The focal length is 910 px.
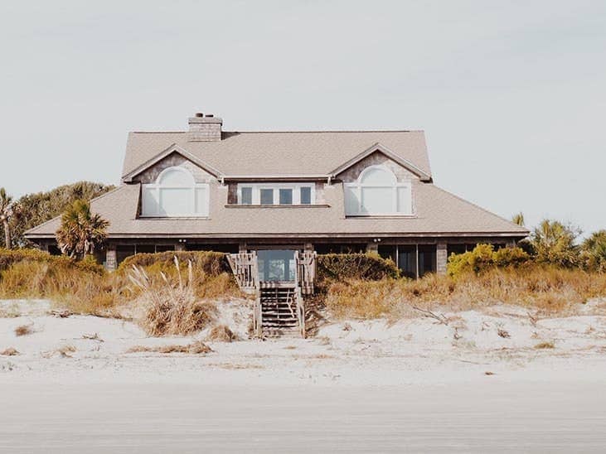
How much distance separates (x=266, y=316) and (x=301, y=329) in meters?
1.18

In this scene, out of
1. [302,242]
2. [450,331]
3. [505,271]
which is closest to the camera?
[450,331]

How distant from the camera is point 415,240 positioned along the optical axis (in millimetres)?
36308

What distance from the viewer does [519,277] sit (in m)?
26.0

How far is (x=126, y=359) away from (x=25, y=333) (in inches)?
169

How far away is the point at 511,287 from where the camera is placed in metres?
25.3

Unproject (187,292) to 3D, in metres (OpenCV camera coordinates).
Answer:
(-2.80, 1.60, 22.06)

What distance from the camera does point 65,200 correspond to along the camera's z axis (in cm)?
5410

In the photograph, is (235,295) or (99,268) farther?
(99,268)

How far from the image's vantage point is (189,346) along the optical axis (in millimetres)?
19145

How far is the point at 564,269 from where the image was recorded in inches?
1102

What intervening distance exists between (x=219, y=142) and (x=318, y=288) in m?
17.7

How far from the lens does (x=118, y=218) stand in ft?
118

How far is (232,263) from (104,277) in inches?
167

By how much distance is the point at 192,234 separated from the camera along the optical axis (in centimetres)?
3519

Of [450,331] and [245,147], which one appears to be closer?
[450,331]

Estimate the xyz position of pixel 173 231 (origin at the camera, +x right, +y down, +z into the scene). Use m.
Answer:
(-5.06, 0.18, 35.48)

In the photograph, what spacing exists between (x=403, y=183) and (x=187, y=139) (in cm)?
1009

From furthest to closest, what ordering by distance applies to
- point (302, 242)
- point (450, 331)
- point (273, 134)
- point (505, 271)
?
point (273, 134) → point (302, 242) → point (505, 271) → point (450, 331)

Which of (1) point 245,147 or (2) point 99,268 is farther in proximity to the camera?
(1) point 245,147

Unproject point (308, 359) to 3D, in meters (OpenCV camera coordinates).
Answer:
(0.11, 2.56, 17.63)

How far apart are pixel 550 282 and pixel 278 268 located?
13.0 m

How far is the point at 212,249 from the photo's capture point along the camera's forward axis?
35.8m
